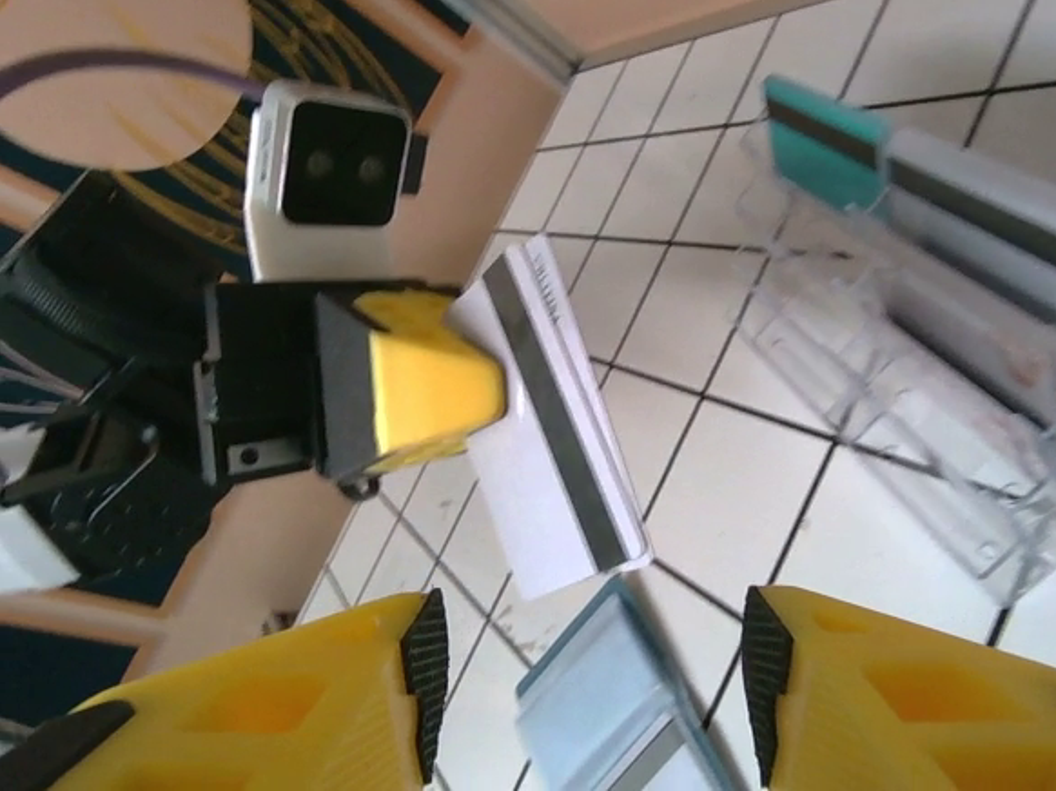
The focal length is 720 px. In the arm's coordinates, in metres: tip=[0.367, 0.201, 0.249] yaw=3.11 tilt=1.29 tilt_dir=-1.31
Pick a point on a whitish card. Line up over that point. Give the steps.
Whitish card: pixel (552, 419)
Spot straight below the gripper: below the image
Error right in the image ≈ -0.047 m
Error up in the image ≈ 0.076 m
Image right, in the arm's axes = (cos(yaw), sin(yaw)) = (cos(3.11), sin(3.11)) = (-1.000, 0.032)
Image up, in the arm's axes = (-sin(yaw), cos(yaw)) = (-0.032, -1.000)
Move = error right · image right + error up · image up = -0.047 · (-1.000, 0.032) + 0.076 · (-0.032, -1.000) = (0.045, -0.078) m
Goal = tip + move = (0.367, 0.201) + (0.045, -0.078) = (0.412, 0.123) m
Distance to move = √(0.045² + (-0.078)²) = 0.090 m
Lined up before moving (within 0.02 m)? 0.090 ≥ 0.02, so no
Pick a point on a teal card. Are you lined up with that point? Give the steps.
Teal card: pixel (824, 127)
Spot straight below the gripper: below the image
Error right in the image ≈ 0.022 m
Error up in the image ≈ 0.234 m
Image right, in the arm's axes = (cos(yaw), sin(yaw)) = (cos(3.11), sin(3.11)) = (-1.000, 0.032)
Image up, in the arm's axes = (-sin(yaw), cos(yaw)) = (-0.032, -1.000)
Move = error right · image right + error up · image up = 0.022 · (-1.000, 0.032) + 0.234 · (-0.032, -1.000) = (-0.029, -0.233) m
Goal = tip + move = (0.367, 0.201) + (-0.029, -0.233) = (0.338, -0.032) m
Distance to move = √((-0.029)² + (-0.233)²) = 0.235 m
Lined up (within 0.02 m)? 0.235 ≥ 0.02, so no
